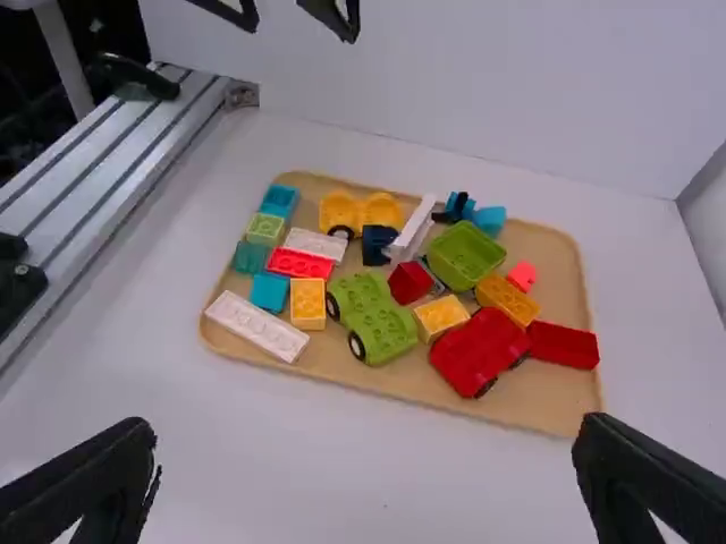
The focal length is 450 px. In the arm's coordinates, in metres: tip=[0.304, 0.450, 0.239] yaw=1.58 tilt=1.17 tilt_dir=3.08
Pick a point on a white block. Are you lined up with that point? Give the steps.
White block: at (276, 337)
Spot straight below the gripper: below the picture
Offset right in the picture ~ -0.046 m
Offset up in the picture ~ 0.188 m
Picture right, in the arm's axes = (cos(yaw), sin(yaw)) = (cos(1.58), sin(1.58)) = (-0.009, 1.000)
Picture up, in the arm's axes = (-sin(yaw), cos(yaw)) = (-1.000, -0.009)
Move = offset right * picture right + offset up * picture up = -0.046 * (-0.009, 1.000) + 0.188 * (-1.000, -0.009) = (-0.188, -0.048) m
Goal = tip + move = (0.304, 0.450) + (-0.188, -0.048) = (0.116, 0.402) m
Length of the move = sqrt((-0.188)**2 + (-0.048)**2) = 0.194 m
Lined up (within 0.02 m)? 0.194 >= 0.02, so no
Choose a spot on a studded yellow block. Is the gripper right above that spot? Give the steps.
Studded yellow block: at (306, 289)
Spot straight below the gripper: below the picture
Offset right in the picture ~ -0.023 m
Offset up in the picture ~ 0.238 m
Picture right, in the arm's axes = (cos(yaw), sin(yaw)) = (cos(1.58), sin(1.58)) = (-0.009, 1.000)
Picture up, in the arm's axes = (-sin(yaw), cos(yaw)) = (-1.000, -0.009)
Move = offset right * picture right + offset up * picture up = -0.023 * (-0.009, 1.000) + 0.238 * (-1.000, -0.009) = (-0.238, -0.025) m
Goal = tip + move = (0.304, 0.450) + (-0.238, -0.025) = (0.066, 0.425) m
Length of the move = sqrt((-0.238)**2 + (-0.025)**2) = 0.239 m
Lined up (within 0.02 m)? 0.239 >= 0.02, so no
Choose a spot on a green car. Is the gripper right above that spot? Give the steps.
Green car: at (359, 300)
Spot straight below the gripper: below the picture
Offset right in the picture ~ 0.028 m
Offset up in the picture ~ 0.228 m
Picture right, in the arm's axes = (cos(yaw), sin(yaw)) = (cos(1.58), sin(1.58)) = (-0.009, 1.000)
Picture up, in the arm's axes = (-sin(yaw), cos(yaw)) = (-1.000, -0.009)
Move = offset right * picture right + offset up * picture up = 0.028 * (-0.009, 1.000) + 0.228 * (-1.000, -0.009) = (-0.228, 0.026) m
Goal = tip + move = (0.304, 0.450) + (-0.228, 0.026) = (0.076, 0.476) m
Length of the move = sqrt((-0.228)**2 + 0.026**2) = 0.229 m
Lined up (within 0.02 m)? 0.229 >= 0.02, so no
